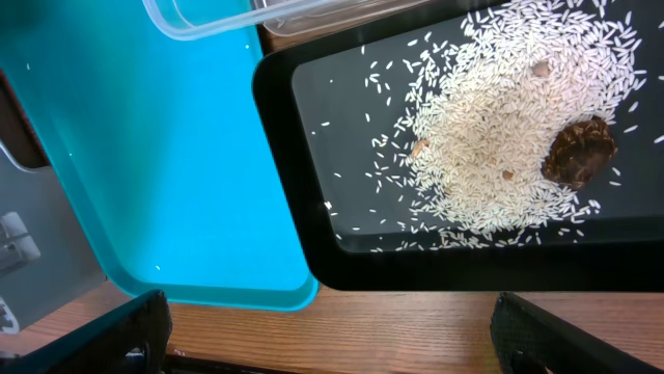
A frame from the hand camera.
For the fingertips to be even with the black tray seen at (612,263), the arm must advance eleven centimetres.
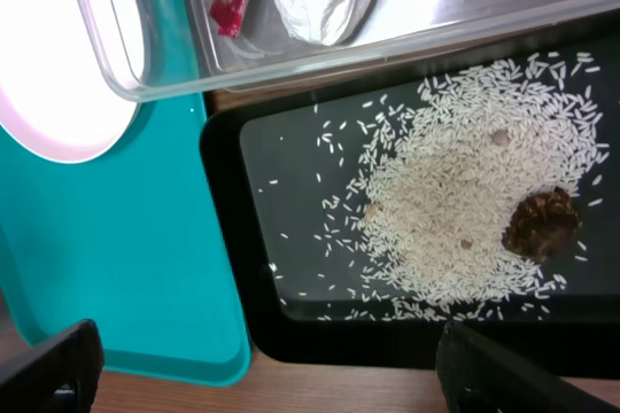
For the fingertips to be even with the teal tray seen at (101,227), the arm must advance twenty-four centimetres.
